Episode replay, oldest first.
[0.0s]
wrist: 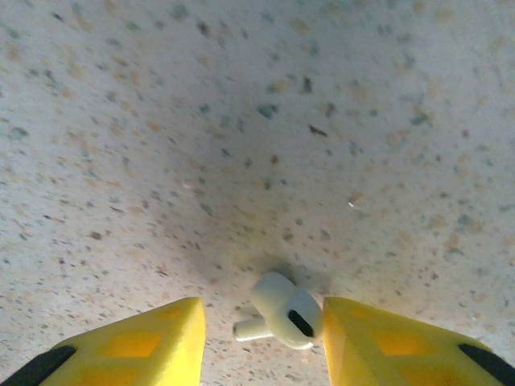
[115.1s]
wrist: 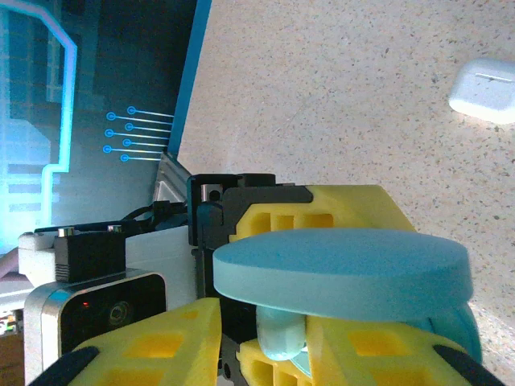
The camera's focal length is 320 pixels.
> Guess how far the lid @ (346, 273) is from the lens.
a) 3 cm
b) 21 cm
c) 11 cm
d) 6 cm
d)
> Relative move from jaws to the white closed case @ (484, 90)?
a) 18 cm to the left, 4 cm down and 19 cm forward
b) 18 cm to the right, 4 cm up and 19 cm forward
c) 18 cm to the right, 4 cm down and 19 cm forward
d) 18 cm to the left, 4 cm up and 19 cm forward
b)
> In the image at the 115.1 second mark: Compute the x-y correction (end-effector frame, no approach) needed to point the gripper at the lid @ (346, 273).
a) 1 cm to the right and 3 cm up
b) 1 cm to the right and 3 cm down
a)
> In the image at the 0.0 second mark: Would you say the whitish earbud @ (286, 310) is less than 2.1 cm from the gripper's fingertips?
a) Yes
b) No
a)
